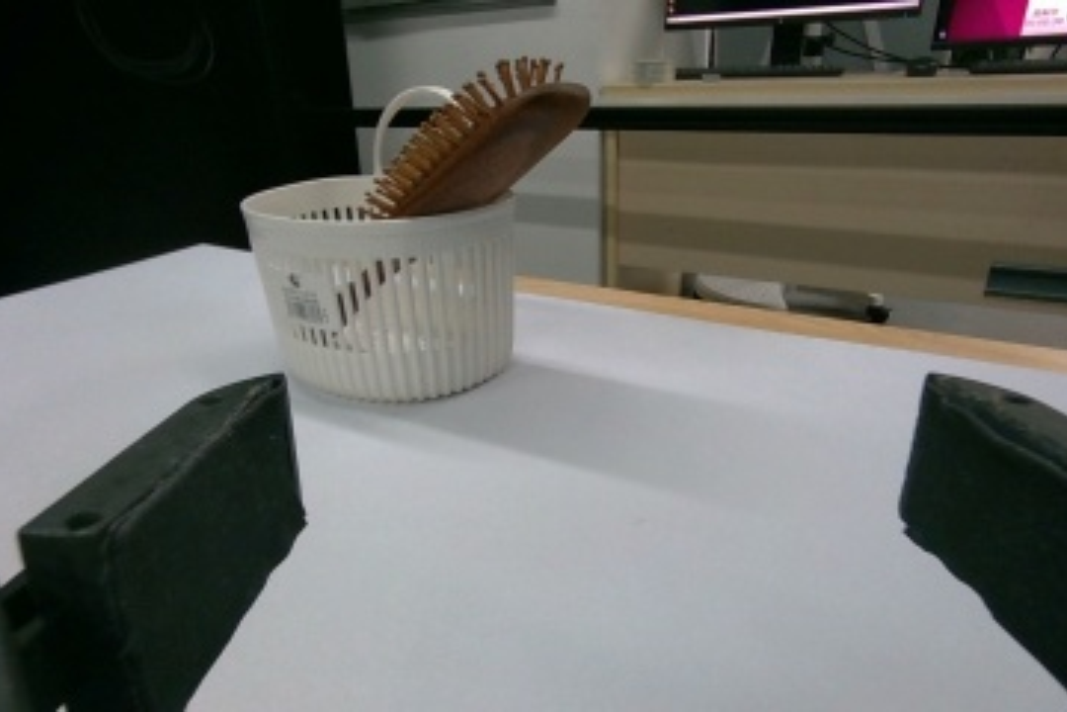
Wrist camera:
[request] I need the width of the white basket. Give it in inches. Just the number.
[reply] 5.2
[request] Not the pixel distance, the real one: how far is the hairbrush at (x=484, y=140) from the white basket at (x=386, y=289), in inches? Just the number.
[reply] 3.4
